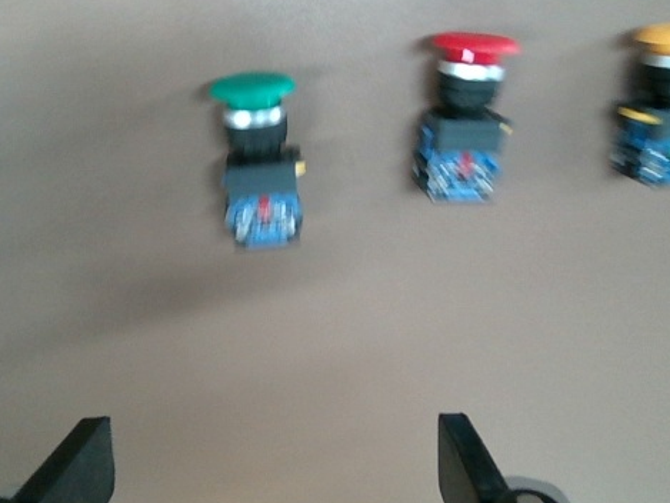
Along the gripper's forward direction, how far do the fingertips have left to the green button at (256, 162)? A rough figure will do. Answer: Approximately 99 mm.
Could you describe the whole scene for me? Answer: Three push buttons with mushroom-shaped caps in green, red and yellow-orange lie in a row on a plain greyish-beige surface, each with a dark collar and a blue base. The two dark fingers of a gripper poke in from the bottom edge. The picture is a little blurry.
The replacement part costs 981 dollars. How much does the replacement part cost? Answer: The replacement part costs 981 dollars.
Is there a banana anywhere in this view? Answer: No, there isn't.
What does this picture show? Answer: It shows a few colourful mushroom-head push buttons lying on a plain surface, with a gripper's dark fingers at the bottom.
